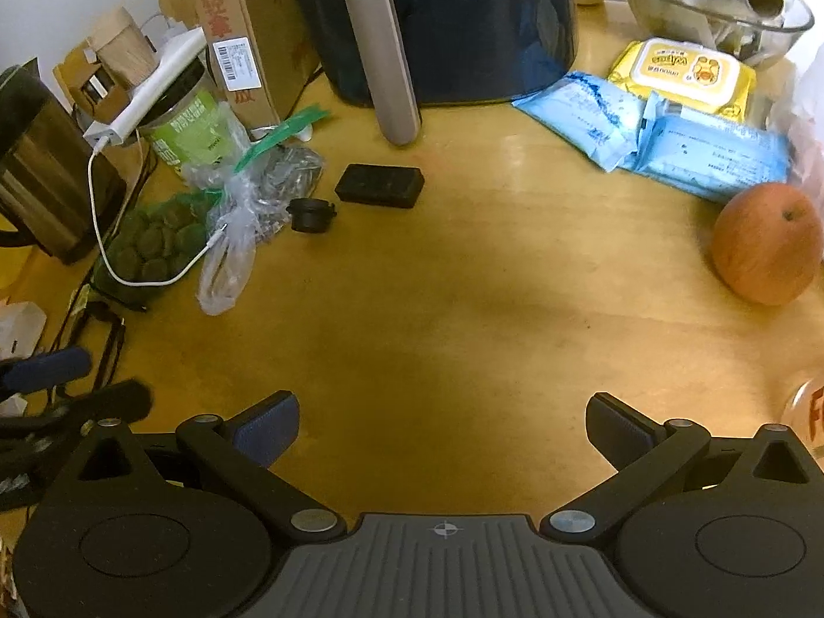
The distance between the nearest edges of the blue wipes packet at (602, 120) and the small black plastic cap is 7.1 inches.
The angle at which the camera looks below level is 59°.
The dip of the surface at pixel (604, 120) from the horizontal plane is 12°.
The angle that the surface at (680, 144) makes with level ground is 19°.
